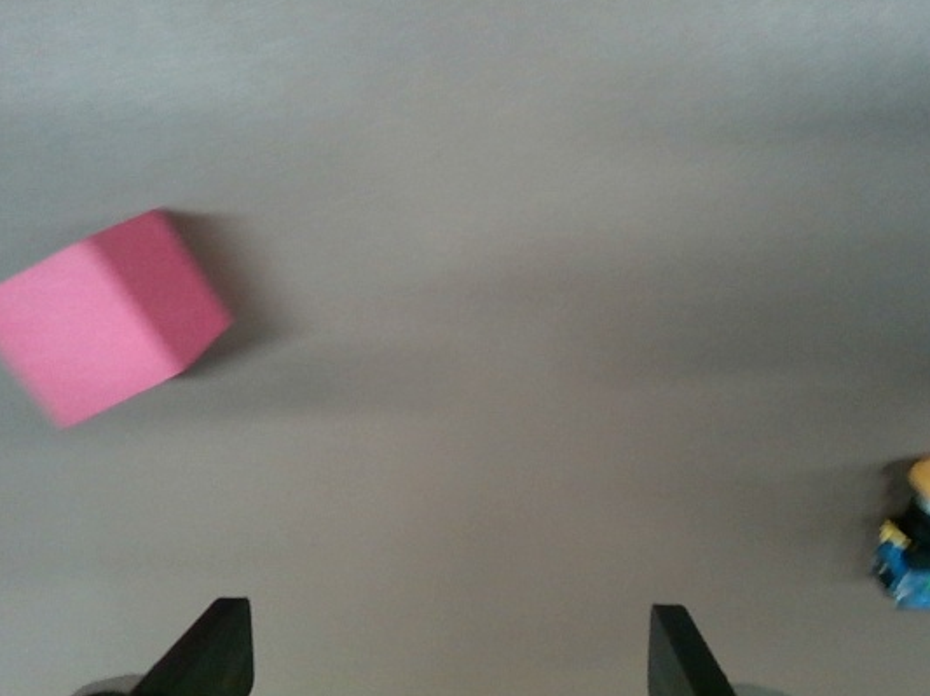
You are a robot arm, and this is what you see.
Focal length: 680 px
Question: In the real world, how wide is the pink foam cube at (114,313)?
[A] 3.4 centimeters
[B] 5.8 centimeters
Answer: B

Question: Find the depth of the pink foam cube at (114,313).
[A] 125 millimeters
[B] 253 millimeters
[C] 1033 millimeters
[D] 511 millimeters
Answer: B

